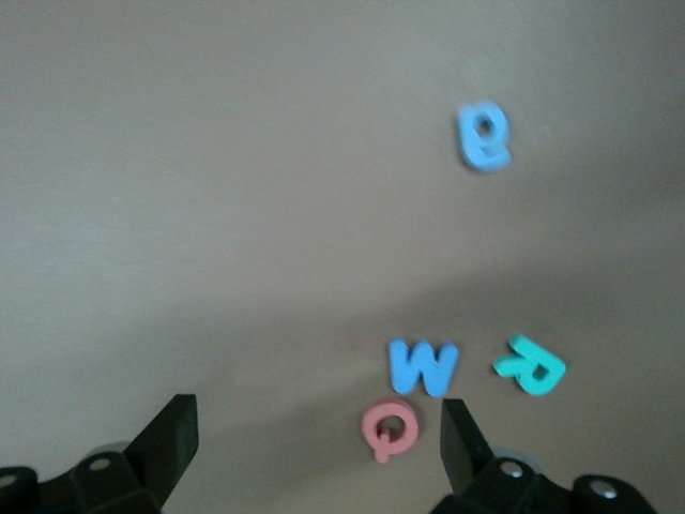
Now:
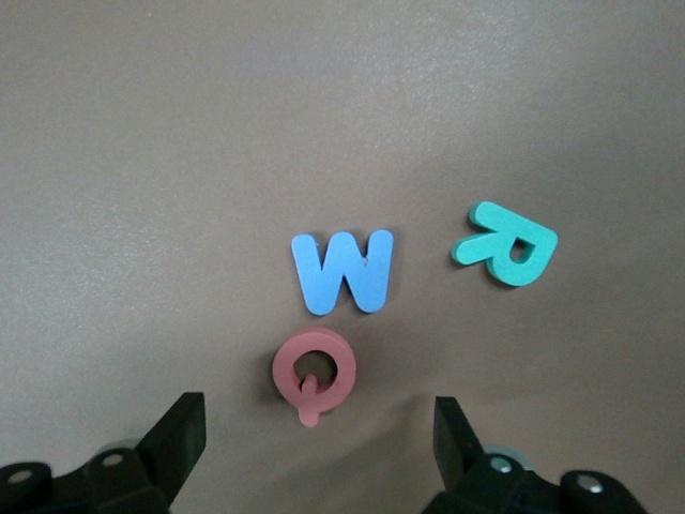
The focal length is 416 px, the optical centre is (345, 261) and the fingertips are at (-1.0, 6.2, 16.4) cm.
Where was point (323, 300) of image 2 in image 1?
[405, 384]
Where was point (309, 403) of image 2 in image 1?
[383, 447]
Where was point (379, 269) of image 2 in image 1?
[444, 369]
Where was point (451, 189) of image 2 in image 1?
[499, 324]
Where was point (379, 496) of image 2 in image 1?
out of view
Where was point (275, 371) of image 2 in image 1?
[362, 424]
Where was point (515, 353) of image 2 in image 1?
[526, 436]
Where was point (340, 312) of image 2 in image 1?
[415, 393]
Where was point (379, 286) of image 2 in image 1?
[443, 380]
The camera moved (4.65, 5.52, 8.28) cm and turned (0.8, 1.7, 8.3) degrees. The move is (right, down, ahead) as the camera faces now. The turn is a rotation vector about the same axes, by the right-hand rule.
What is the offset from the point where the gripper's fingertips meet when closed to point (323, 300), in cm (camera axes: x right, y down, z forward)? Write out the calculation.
Match in image 1: (405, 384)
Lens distortion: small
With the camera's turn undone = (405, 384) rotated by (-0.8, -1.7, -8.3) degrees = (410, 381)
Disparity in x = 410 − 323 = 87 px
Pixels from centre = 410 − 345 = 65 px
Depth = (focal length × move right − pixels from centre × move ahead) / disparity = (416 × 4.65 − 65 × 8.28) / 87 = (1934.4 − 538.2) / 87 = 1396.2 / 87 = 16.0 cm
Right of the camera = (x − centre x) × depth / focal length = (323 − 345) × 16.0 / 416 = -0.8 cm
Down from the camera = (y − centre y) × depth / focal length = (300 − 261) × 16.0 / 416 = 1.5 cm
Offset = (right, down, depth) − fingertips = (-0.8, 1.5, 16.0) − (-1.0, 6.2, 16.4) = (0.2, -4.7, -0.4) cm
Between the fingers? no
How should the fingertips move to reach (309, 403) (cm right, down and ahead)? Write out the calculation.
Match in image 1: (383, 447)
Lens distortion: small
With the camera's turn undone = (383, 447) rotated by (-0.8, -1.7, -8.3) degrees = (398, 447)
Disparity in x = 398 − 309 = 89 px
Pixels from centre = 398 − 345 = 53 px
Depth = (focal length × move right − pixels from centre × move ahead) / disparity = (416 × 4.65 − 53 × 8.28) / 89 = (1934.4 − 438.84) / 89 = 1495.56 / 89 = 16.8 cm
Right of the camera = (x − centre x) × depth / focal length = (309 − 345) × 16.8 / 416 = -1.5 cm
Down from the camera = (y − centre y) × depth / focal length = (403 − 261) × 16.8 / 416 = 5.7 cm
Offset = (right, down, depth) − fingertips = (-1.5, 5.7, 16.8) − (-1.0, 6.2, 16.4) = (-0.5, -0.5, 0.4) cm
Between the fingers? yes
